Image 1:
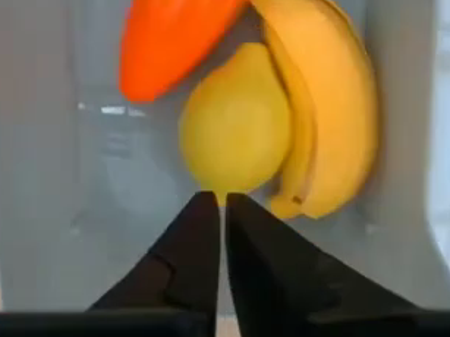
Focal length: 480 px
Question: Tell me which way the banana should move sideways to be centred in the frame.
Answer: Left.

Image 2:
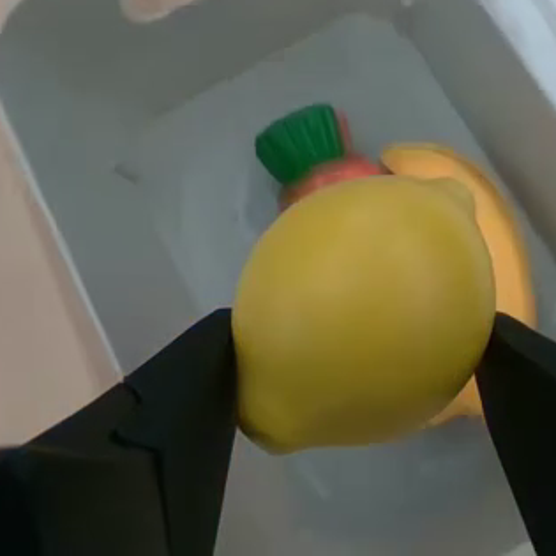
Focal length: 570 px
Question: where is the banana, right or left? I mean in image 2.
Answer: Right.

